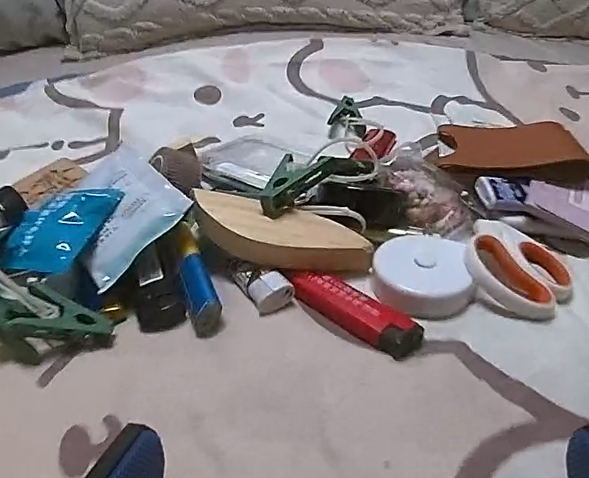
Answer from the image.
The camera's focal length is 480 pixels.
### Now determine: pixel (19, 206) or pixel (320, 121), which is farther from the camera?
Pixel (320, 121)

### how about pixel (244, 333), is it farther than 30 cm from the camera
Yes or no?
No

### From the camera's point of view, how much farther is pixel (152, 27) than pixel (188, 258)?
43.5 cm

